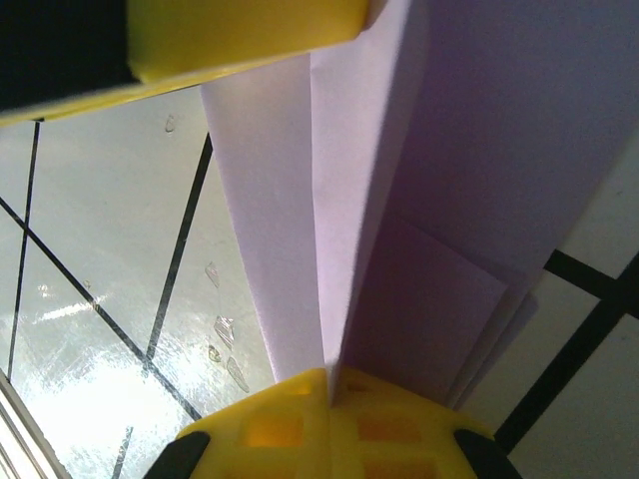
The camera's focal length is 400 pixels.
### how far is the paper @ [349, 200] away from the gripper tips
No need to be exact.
2 in

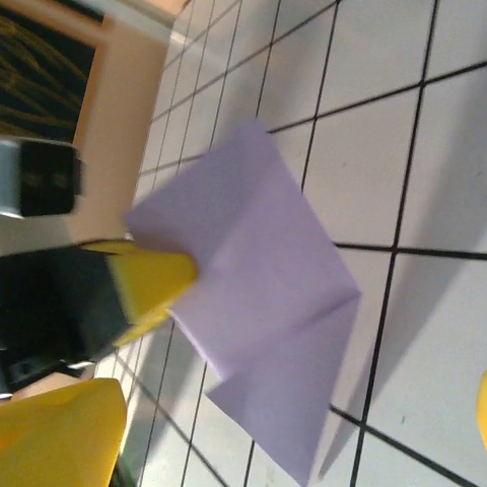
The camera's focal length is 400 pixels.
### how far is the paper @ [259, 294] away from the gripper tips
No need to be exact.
4 in

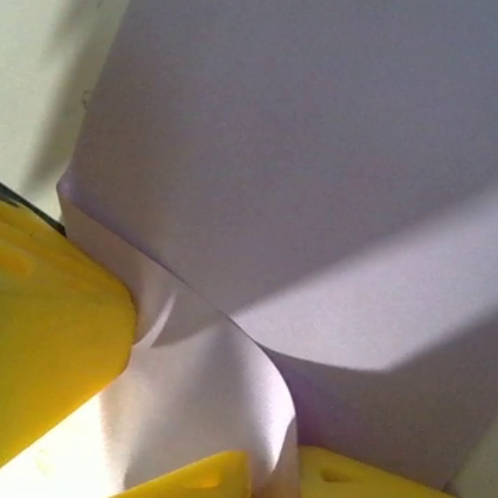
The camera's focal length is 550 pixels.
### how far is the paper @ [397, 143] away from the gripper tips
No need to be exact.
2 in

